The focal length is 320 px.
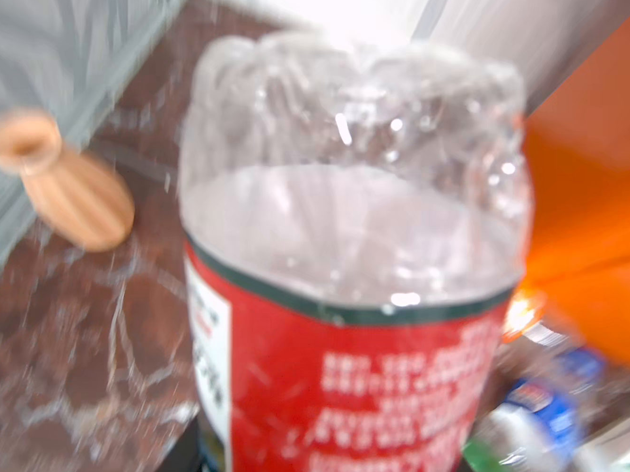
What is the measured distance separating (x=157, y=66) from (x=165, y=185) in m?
0.160

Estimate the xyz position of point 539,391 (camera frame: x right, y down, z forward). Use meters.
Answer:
(0.204, 0.132, 0.297)

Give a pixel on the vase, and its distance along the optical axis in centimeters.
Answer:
(68, 195), 22.7 centimeters

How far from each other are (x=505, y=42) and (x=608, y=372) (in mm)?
403

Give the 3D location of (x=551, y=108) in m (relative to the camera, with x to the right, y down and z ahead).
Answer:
(0.270, -0.137, 0.358)

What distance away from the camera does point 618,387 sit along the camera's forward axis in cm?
35.3

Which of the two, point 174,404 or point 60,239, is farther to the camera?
point 60,239

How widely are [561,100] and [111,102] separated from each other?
1.660 feet

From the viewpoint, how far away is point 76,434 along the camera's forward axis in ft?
0.847

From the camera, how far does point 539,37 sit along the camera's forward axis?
0.418m

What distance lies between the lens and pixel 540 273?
308 millimetres

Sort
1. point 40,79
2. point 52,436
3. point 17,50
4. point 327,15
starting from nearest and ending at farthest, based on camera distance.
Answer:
point 52,436 → point 17,50 → point 40,79 → point 327,15

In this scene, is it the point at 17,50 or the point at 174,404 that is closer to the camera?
the point at 174,404

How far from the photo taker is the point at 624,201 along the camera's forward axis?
217mm

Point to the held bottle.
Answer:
(351, 332)

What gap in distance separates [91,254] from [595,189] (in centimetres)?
43.2

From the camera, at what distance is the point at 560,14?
1.280ft

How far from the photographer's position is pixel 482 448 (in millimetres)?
274

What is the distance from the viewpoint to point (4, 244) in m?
0.295
